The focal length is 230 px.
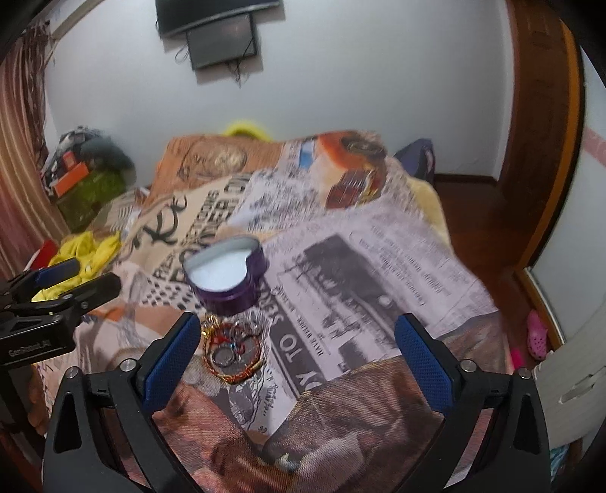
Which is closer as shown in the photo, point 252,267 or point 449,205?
point 252,267

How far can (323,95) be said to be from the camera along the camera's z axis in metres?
1.170

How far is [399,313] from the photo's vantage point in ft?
0.662

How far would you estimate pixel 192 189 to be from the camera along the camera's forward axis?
1.781 ft

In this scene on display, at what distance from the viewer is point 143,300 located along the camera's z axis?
0.238 metres

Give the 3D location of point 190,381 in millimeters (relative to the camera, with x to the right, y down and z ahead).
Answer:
(-93, 115, 169)

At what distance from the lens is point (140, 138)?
1.252m

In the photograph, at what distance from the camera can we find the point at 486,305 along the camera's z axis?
18.9 centimetres

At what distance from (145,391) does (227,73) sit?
1519 millimetres

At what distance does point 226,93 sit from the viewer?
44.80 inches

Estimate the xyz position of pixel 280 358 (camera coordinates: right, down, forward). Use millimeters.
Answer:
(-13, 93, 186)

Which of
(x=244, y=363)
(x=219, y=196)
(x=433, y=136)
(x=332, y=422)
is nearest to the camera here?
(x=332, y=422)

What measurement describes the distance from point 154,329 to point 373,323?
0.219m

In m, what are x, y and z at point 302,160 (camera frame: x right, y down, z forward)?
(0.022, -0.277, 0.685)

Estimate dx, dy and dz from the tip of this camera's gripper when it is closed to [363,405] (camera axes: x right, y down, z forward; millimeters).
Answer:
(49, 76, 10)

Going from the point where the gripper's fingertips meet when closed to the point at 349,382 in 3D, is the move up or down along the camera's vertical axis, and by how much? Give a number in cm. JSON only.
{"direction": "down", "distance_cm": 6.4}

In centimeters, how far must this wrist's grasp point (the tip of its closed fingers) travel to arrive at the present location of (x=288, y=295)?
11.3

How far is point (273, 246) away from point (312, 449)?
247 mm

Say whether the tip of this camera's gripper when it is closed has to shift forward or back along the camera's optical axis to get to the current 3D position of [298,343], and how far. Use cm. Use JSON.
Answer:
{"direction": "forward", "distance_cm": 6.3}

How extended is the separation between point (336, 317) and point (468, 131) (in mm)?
1883

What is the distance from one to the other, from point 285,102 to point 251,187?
109.6cm

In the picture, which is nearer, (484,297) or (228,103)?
(484,297)

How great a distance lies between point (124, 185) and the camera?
1.436m

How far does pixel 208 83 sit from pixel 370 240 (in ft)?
4.643

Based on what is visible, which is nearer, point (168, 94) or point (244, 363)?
point (244, 363)

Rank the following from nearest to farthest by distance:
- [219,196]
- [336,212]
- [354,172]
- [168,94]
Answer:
[336,212] → [219,196] → [354,172] → [168,94]

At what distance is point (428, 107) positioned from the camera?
45.71 inches
